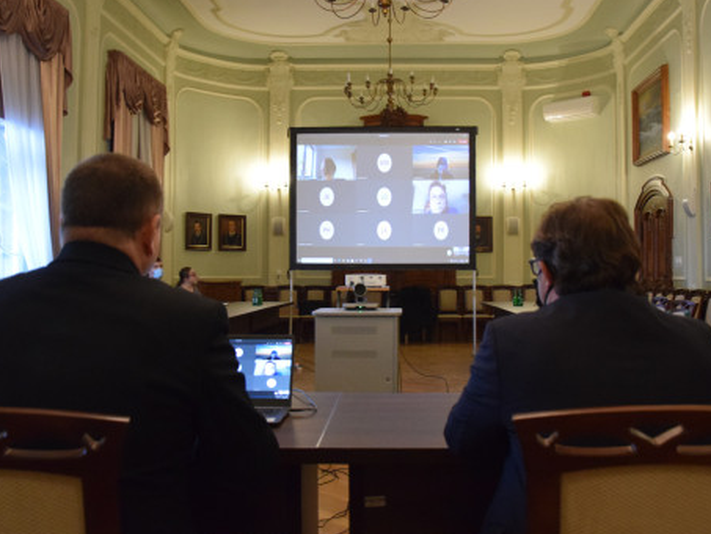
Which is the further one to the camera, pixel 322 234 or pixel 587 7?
pixel 587 7

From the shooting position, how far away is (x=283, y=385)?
181 centimetres

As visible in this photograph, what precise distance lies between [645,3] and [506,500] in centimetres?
855

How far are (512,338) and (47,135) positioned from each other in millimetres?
6070

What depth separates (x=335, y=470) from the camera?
339cm

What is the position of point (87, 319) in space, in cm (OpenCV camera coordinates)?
(-47, 9, 109)

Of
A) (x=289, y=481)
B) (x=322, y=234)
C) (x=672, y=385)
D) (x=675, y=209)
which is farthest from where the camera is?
(x=675, y=209)

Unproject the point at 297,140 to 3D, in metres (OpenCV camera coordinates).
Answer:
(-0.46, -1.00, 4.82)

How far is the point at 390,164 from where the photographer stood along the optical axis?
474cm

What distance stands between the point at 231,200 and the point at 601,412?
32.0ft

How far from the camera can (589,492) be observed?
3.21ft

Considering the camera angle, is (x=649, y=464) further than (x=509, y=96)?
No

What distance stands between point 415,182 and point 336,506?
261 centimetres

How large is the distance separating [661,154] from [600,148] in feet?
6.39

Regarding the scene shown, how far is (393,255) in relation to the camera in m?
4.78

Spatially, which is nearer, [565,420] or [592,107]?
[565,420]

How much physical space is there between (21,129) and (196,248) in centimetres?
409

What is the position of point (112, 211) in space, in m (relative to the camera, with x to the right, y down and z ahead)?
(-0.47, -0.11, 1.20)

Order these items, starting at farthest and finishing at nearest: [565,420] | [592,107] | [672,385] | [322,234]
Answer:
1. [592,107]
2. [322,234]
3. [672,385]
4. [565,420]

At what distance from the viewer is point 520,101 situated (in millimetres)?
10046

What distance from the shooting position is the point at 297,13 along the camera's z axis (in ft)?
28.4

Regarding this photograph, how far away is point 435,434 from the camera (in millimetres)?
1523

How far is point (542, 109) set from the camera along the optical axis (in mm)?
10004
